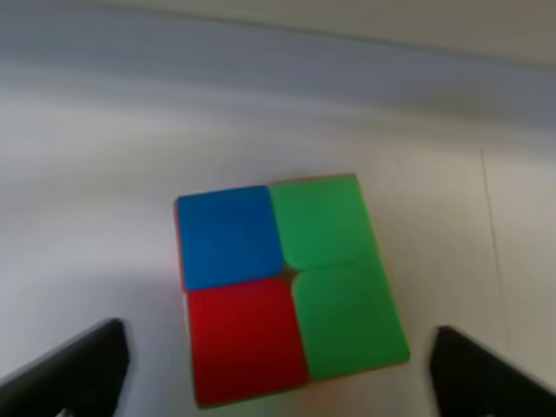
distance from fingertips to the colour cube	0.008 m
